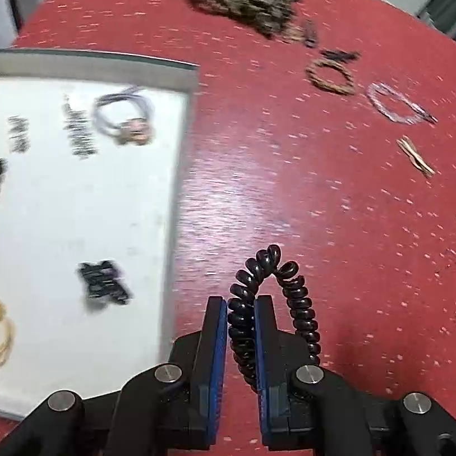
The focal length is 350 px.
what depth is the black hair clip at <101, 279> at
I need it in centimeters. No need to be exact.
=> 23 cm
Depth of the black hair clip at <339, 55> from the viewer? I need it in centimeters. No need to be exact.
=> 38 cm
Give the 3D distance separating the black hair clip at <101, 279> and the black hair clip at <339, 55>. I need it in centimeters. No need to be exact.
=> 36 cm
